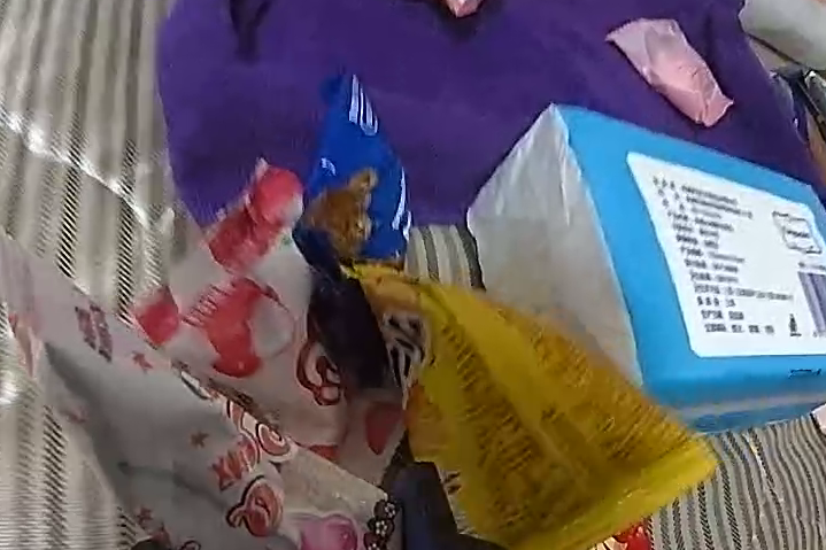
### Which direction, left or right as seen in the image, should the yellow packet seen at (542, 440) be nudged to get it farther from the blue packet seen at (357, 212)?
right

### Scanning the photo bottom row first and moving up, which gets encountered later, the blue packet seen at (357, 212) or the yellow packet seen at (542, 440)?
the blue packet

### Suppose someone pokes the purple towel seen at (280, 5) so it slides right in the picture; does it go toward the centre or away from the centre of the frame?
toward the centre

### If this image were projected onto a thin screen and watched from behind the screen, would the yellow packet seen at (542, 440) appear to the left or right of the blue packet seen at (357, 212)?
left

### If this photo were flipped upside down, would the blue packet seen at (357, 212) appear below the yellow packet seen at (542, 440)?
yes

### Suppose the photo fades out column by column, beginning on the right. Is the purple towel seen at (280, 5) gone before the middle of the picture?
no

